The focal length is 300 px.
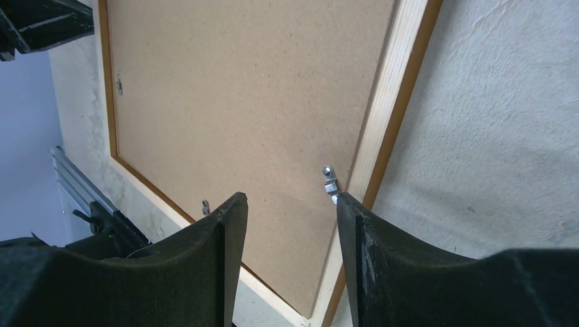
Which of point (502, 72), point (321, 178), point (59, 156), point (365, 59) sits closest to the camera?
point (502, 72)

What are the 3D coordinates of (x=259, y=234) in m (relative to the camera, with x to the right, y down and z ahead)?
(-0.028, 0.051, 0.231)

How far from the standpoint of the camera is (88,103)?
42.5 centimetres

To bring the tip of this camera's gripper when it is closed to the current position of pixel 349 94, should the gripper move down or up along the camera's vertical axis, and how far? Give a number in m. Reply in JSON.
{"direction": "up", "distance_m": 0.055}

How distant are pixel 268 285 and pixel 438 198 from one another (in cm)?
14.9

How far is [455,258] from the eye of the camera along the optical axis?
2.78 inches

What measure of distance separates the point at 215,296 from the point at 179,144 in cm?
21.1

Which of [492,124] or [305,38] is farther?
[305,38]

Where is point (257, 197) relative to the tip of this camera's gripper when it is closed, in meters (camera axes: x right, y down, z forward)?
(-0.026, 0.006, 0.071)

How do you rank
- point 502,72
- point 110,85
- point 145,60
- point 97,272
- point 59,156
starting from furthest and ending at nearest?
1. point 59,156
2. point 110,85
3. point 145,60
4. point 502,72
5. point 97,272

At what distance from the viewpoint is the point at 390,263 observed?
0.221 ft

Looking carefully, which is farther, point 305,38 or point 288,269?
point 288,269

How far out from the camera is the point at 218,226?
97mm

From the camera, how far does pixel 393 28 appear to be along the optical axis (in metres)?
0.134

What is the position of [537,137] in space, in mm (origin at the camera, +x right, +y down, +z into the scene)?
(101, -13, 122)

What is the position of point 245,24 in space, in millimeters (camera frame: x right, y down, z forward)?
(-32, -91, 187)

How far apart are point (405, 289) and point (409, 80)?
11.1cm

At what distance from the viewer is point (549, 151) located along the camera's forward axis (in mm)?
121

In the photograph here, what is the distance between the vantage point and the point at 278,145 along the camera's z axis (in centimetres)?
19.1

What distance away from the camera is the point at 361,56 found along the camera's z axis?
15.1cm

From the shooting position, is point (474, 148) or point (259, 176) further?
point (259, 176)

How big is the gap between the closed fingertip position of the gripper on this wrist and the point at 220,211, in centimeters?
4.5

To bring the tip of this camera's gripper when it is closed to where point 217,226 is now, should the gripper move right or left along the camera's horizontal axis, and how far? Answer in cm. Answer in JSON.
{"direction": "left", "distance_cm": 2.4}

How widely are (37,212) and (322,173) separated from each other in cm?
71.2

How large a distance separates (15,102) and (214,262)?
0.645m

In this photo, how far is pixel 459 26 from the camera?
13.0 centimetres

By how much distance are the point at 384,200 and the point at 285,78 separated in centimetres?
9.4
